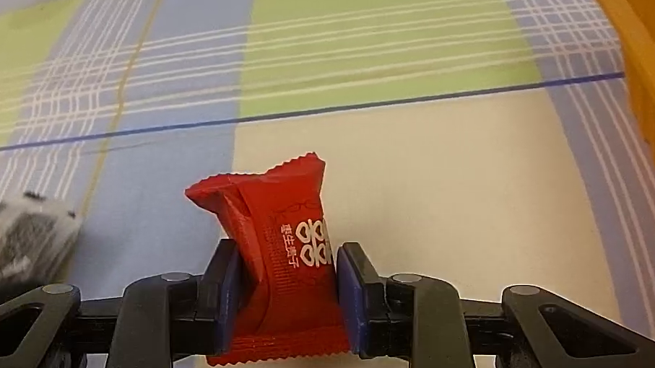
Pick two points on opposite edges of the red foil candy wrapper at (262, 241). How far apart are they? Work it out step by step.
Real span ≈ 5.0 cm
Edges: (254, 174), (278, 359)
Span in the image = √((278 - 254)² + (359 - 174)²) = 187 px
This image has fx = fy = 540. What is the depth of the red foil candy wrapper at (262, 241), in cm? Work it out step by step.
Depth = focal length × real span / span in the image = 540 × 5.0 / 187 = 14.4 cm
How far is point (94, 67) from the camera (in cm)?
32.2
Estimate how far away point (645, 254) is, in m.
0.161
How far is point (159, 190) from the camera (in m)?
0.237
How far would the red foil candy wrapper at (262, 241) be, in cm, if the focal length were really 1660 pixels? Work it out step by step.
Depth = focal length × real span / span in the image = 1660 × 5.0 / 187 = 44.4 cm
